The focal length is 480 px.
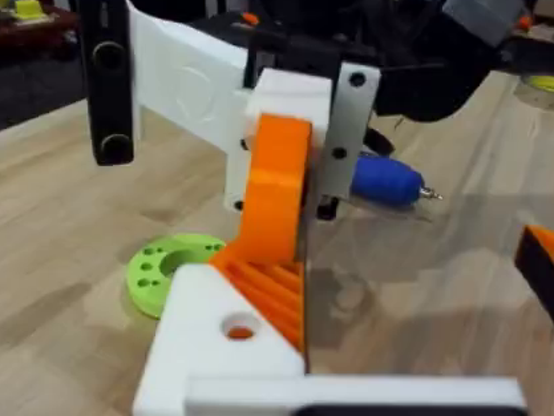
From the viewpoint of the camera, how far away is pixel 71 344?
0.35 meters

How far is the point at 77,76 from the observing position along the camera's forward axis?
3.27 meters

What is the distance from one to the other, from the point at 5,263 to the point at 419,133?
509 millimetres

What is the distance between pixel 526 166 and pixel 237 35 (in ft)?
1.66

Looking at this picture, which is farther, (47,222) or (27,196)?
(27,196)

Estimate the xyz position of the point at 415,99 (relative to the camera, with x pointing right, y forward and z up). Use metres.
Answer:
(0.090, 0.309, 0.071)

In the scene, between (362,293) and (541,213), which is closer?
(362,293)

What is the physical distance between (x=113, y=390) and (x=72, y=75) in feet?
11.09

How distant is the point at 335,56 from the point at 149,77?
13.1 centimetres

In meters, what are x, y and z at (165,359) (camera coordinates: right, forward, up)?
(-0.027, 0.120, -0.037)

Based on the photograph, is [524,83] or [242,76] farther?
[524,83]

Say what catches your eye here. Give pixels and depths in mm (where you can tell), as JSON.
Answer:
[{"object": "blue screwdriver", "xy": [383, 178], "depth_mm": 487}, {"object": "lime-green disc", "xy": [168, 270]}]

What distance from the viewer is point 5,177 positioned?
0.54m

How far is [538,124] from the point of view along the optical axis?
0.69 metres

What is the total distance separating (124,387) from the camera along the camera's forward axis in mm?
326

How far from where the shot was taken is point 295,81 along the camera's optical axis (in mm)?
211

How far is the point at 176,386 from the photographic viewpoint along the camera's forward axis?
11.4 centimetres

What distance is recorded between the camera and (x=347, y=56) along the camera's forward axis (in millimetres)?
226
